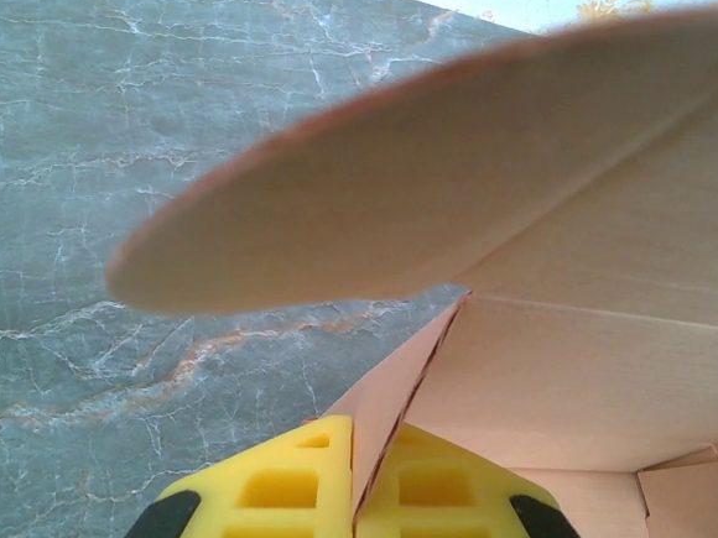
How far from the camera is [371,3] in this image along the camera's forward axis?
32.0cm

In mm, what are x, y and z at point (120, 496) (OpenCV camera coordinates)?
(-78, 74, 157)

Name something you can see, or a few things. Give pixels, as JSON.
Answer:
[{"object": "box", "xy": [576, 360]}]

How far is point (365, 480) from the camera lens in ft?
0.22

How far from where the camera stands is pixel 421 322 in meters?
0.21

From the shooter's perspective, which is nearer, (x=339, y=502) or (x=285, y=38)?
(x=339, y=502)

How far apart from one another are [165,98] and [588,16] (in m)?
0.29

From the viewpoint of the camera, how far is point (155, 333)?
0.18 meters

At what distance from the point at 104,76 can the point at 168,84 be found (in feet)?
0.10

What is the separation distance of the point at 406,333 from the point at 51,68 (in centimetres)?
21.3

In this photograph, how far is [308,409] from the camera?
0.606ft

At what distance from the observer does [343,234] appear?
5.4cm

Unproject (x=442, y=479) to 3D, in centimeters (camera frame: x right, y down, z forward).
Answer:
(1.2, 3.1, 7.1)

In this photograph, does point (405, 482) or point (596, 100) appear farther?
point (405, 482)

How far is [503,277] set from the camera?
64 mm

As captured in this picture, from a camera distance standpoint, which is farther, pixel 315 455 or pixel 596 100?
pixel 315 455

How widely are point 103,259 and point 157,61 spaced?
0.391 ft

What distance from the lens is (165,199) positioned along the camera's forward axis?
8.35 inches
